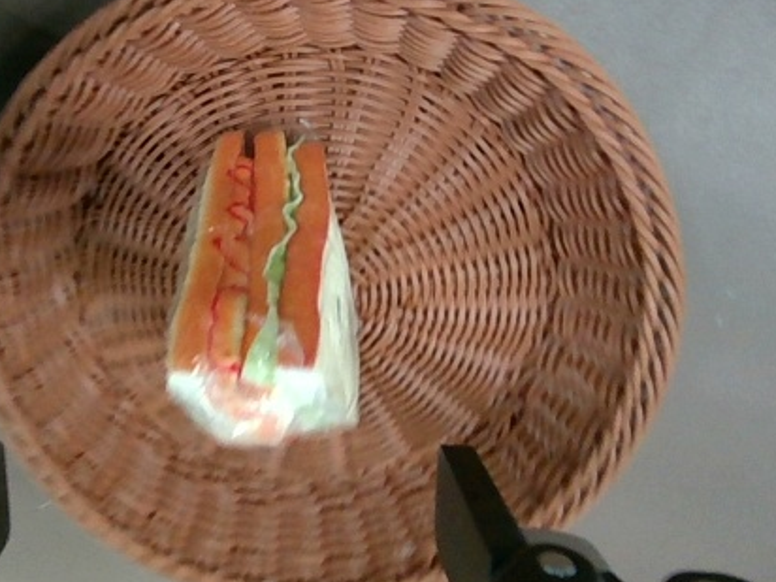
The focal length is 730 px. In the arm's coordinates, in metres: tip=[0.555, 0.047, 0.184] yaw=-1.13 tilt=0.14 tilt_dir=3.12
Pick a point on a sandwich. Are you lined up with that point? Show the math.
Sandwich: pixel (264, 294)
Spot straight below the gripper: (252, 336)
Error right in the image ≈ 0.003 m
Error up in the image ≈ 0.007 m
Image right, in the arm's axes = (cos(yaw), sin(yaw)) = (cos(-1.13), sin(-1.13)) = (0.427, -0.904)
Image up, in the arm's axes = (-sin(yaw), cos(yaw)) = (0.904, 0.427)
Move = error right × image right + error up × image up = 0.003 × (0.427, -0.904) + 0.007 × (0.904, 0.427) = (0.008, 0.000) m
Goal = tip + move = (0.555, 0.047) + (0.008, 0.000) = (0.563, 0.047) m
Length of the move = √(0.008² + 0.000²) = 0.008 m
Lined up (within 0.02 m)? 0.008 < 0.02, so yes
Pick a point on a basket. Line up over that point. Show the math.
Basket: pixel (503, 247)
Spot straight below the gripper: (252, 336)
Error right in the image ≈ 0.101 m
Error up in the image ≈ -0.008 m, after correcting for the viewing angle (in raw pixels, the point is above the landing spot)
Image right, in the arm's axes = (cos(yaw), sin(yaw)) = (cos(-1.13), sin(-1.13)) = (0.427, -0.904)
Image up, in the arm's axes = (-sin(yaw), cos(yaw)) = (0.904, 0.427)
Move = error right × image right + error up × image up = 0.101 × (0.427, -0.904) + (-0.008) × (0.904, 0.427) = (0.036, -0.095) m
Goal = tip + move = (0.555, 0.047) + (0.036, -0.095) = (0.591, -0.048) m
Length of the move = √(0.036² + (-0.095)²) = 0.102 m
Lined up already (within 0.02 m)? 0.102 ≥ 0.02, so no
